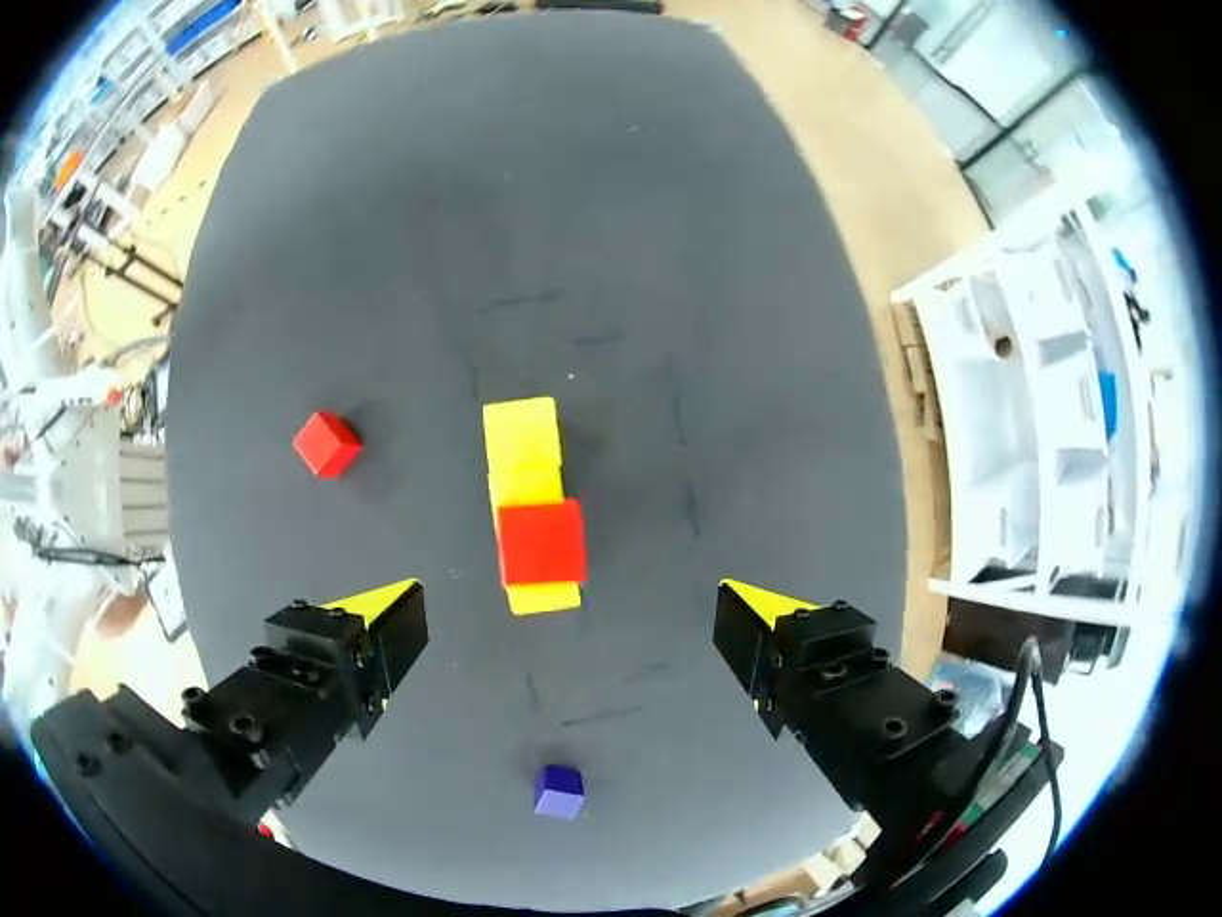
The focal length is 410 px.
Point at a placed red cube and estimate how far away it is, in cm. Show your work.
Position in the image: (541, 539)
Edges: (498, 544), (582, 540)
Span in pixels = √((582 - 498)² + (544 - 540)²) = 84 px
True span ≈ 3.4 cm
Distance from the camera = focal length · true span / span in pixels = 410 · 3.4 / 84 = 16.6 cm
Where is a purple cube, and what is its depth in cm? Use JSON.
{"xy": [558, 784], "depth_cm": 21.5}
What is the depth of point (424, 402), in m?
0.254
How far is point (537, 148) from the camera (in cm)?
27.8
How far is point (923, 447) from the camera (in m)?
1.096
